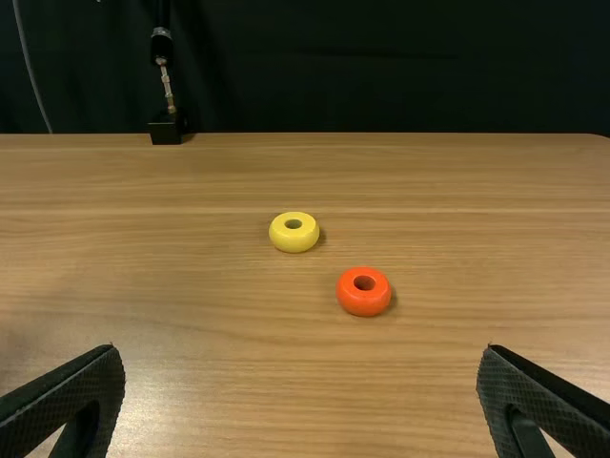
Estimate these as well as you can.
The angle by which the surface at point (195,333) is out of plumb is 90 deg.
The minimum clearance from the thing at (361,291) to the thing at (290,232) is 2.2 in.
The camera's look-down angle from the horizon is 36 deg.
